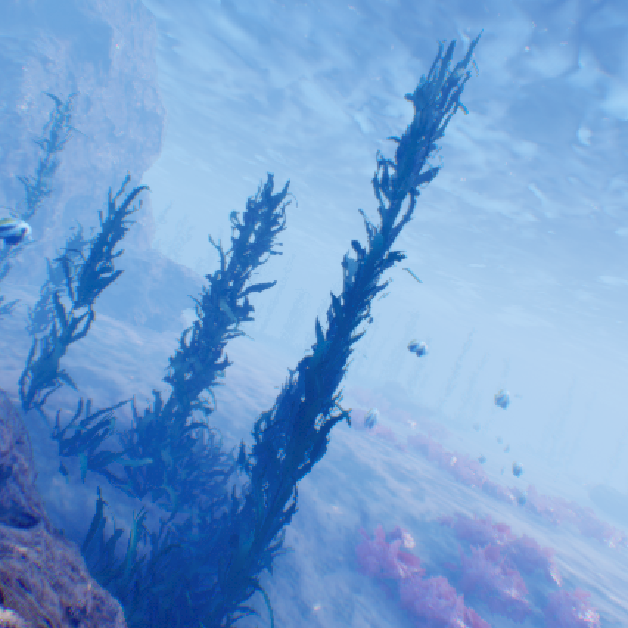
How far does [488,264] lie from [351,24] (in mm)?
25062

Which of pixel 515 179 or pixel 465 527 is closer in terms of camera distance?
pixel 465 527

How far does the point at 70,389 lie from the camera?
9389mm

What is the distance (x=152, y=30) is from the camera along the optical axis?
20390 millimetres

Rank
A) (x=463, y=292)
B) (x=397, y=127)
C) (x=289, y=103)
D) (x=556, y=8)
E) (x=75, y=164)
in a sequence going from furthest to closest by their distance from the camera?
(x=463, y=292) > (x=289, y=103) > (x=397, y=127) > (x=75, y=164) > (x=556, y=8)

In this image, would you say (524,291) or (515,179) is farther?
(524,291)

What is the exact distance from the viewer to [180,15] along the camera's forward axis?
19048 millimetres

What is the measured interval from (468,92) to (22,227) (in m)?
15.0

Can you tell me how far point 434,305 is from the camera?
68.3m

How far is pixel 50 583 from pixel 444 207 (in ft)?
90.9

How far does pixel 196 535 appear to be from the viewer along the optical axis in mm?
7634

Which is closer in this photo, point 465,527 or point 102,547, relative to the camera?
point 102,547

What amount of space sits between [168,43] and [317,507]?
22001mm

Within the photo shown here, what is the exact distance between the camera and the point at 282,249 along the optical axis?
78.4 metres

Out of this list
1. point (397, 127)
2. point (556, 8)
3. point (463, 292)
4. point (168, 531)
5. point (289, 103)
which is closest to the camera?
point (168, 531)

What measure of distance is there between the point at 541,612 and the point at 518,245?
2341 cm

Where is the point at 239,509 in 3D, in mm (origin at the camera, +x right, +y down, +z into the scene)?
(-1146, 2956, 7466)

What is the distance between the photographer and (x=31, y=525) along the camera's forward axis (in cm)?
455

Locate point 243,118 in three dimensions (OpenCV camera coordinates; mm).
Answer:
(-4235, -11881, 27609)

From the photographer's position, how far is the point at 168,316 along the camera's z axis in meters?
21.3

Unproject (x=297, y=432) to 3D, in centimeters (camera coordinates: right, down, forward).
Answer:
(-23, 154, 640)

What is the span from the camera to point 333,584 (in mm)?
8906

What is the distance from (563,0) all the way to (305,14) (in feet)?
27.2
